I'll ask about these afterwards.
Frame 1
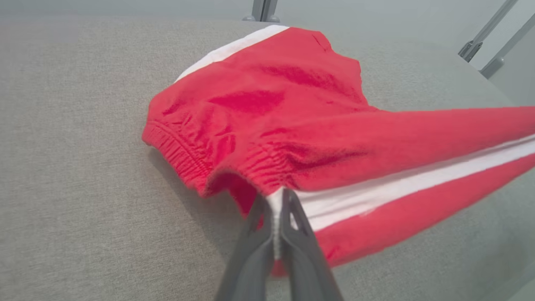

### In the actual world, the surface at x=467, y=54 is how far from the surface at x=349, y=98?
In the real scene, the surface at x=467, y=54 and the surface at x=349, y=98 are separated by 47.2 in, point to point.

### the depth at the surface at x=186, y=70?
The camera is separated from the surface at x=186, y=70 by 11.9 in.

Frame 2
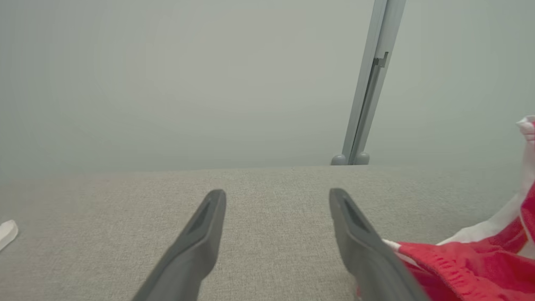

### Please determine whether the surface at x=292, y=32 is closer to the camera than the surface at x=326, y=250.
no

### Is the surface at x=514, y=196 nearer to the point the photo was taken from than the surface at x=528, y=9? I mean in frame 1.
yes

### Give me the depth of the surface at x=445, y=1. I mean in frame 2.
From where the picture was taken, the surface at x=445, y=1 is about 22.7 in away.

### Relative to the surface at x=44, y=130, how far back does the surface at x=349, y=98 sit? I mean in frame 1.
Measured from the camera, the surface at x=349, y=98 sits behind the surface at x=44, y=130 by 4.4 in.

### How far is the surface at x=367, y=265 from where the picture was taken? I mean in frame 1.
Relative to the camera, the surface at x=367, y=265 sits at a depth of 8.5 in.

